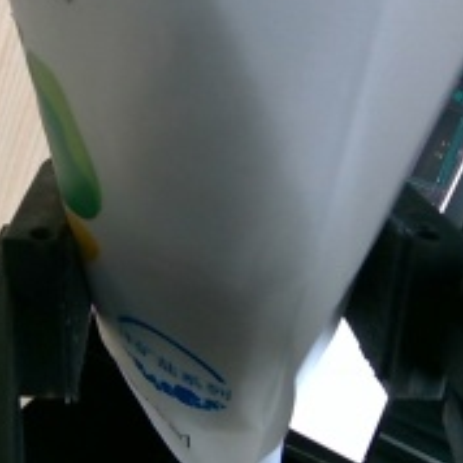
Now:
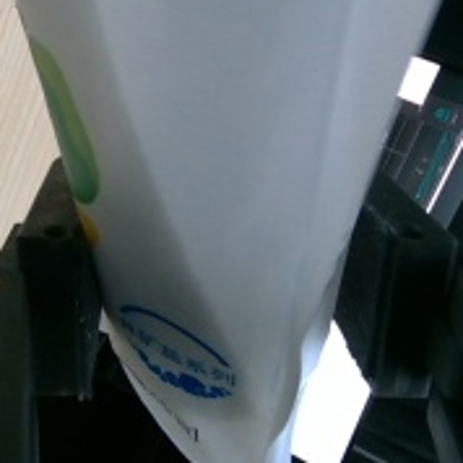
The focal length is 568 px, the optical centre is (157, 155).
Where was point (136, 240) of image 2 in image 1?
moved
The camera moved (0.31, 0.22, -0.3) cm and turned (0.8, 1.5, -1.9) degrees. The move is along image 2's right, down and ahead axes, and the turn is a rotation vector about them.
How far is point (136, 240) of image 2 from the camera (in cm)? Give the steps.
Same point in image 1: it moved, so can't triangulate
Estimated depth ≈ 7.4 cm
